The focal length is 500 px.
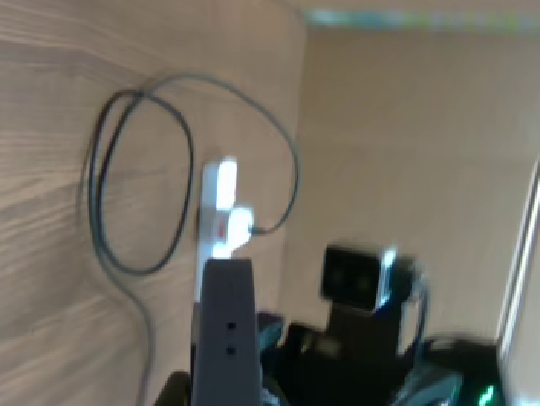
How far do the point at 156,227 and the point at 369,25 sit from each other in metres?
0.599

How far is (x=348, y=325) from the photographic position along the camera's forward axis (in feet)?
1.135

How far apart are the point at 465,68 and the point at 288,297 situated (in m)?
0.549

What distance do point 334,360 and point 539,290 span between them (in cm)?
69.5

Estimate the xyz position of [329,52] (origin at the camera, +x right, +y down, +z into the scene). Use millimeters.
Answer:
(110, -282, 959)

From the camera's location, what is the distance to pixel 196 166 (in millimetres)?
614

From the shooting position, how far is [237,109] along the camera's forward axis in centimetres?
70.8

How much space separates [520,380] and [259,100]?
686 mm

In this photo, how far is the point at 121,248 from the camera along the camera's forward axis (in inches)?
19.15

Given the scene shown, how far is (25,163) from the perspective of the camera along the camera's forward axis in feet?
1.161

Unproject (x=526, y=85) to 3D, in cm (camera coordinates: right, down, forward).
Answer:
(42.2, -19.4, 85.9)

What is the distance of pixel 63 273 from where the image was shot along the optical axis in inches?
16.15

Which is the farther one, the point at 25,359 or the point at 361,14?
the point at 361,14

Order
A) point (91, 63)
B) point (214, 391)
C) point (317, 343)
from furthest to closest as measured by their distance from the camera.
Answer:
point (91, 63) > point (317, 343) > point (214, 391)

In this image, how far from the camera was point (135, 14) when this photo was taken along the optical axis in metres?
0.454

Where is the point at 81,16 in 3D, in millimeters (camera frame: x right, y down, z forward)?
(-150, -149, 389)

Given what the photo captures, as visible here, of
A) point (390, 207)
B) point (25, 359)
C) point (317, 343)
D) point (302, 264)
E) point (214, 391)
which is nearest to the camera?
point (214, 391)

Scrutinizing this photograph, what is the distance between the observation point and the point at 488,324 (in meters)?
0.925

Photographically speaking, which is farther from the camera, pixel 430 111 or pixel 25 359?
pixel 430 111

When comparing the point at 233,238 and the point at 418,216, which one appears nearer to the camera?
the point at 233,238

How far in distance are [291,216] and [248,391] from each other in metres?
0.953

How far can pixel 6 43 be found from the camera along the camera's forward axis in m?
0.325

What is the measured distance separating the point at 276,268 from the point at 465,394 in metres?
0.651
